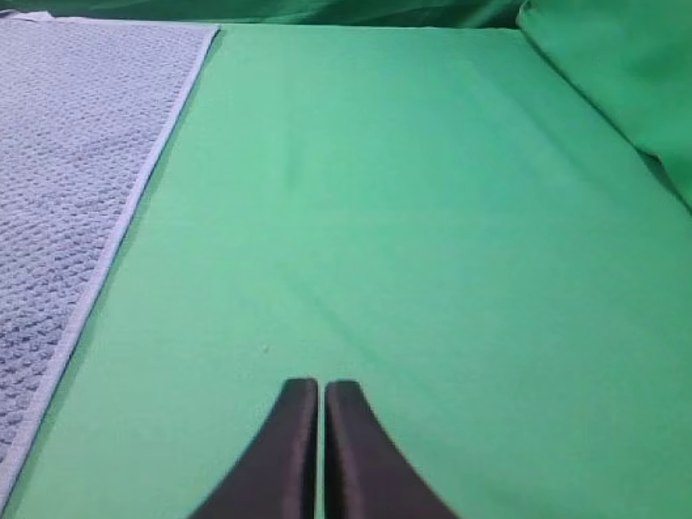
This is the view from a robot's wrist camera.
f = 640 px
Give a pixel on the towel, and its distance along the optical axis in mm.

(5,178), 407 mm

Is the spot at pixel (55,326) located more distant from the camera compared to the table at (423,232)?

no

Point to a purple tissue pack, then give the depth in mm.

no purple tissue pack in view

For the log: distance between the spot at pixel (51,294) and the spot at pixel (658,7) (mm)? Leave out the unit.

420

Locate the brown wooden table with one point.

not in this picture

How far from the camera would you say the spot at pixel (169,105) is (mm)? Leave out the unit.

498

